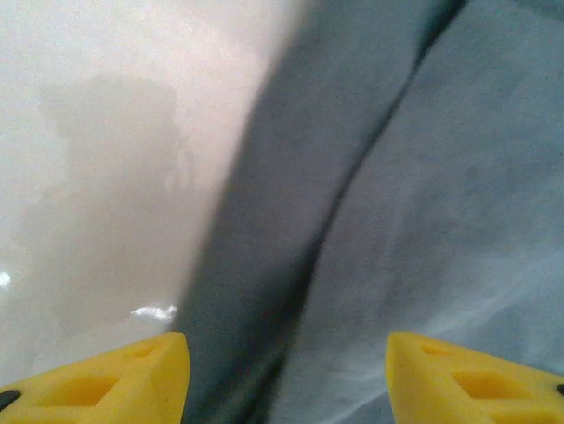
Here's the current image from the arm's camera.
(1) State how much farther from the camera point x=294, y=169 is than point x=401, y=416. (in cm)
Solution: 3.6
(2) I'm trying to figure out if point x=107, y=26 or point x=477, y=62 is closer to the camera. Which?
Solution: point x=107, y=26
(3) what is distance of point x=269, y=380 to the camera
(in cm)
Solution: 13.2
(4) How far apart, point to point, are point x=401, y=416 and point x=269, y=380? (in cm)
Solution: 6.1
